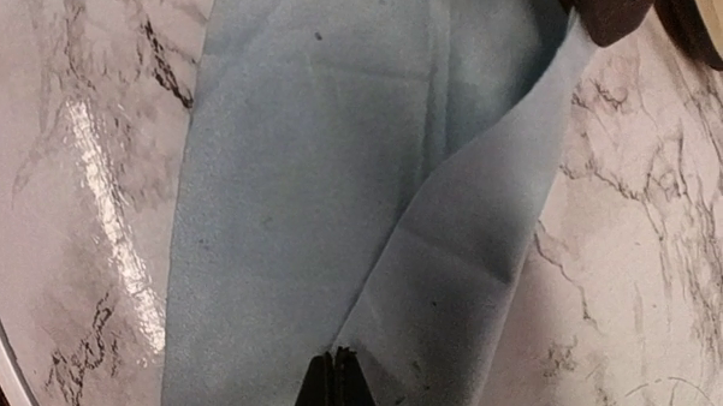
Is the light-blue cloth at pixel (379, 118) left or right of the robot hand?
right
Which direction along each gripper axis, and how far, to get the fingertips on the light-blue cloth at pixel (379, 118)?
0.5 inches right, 2.0 inches up, 1.7 inches forward
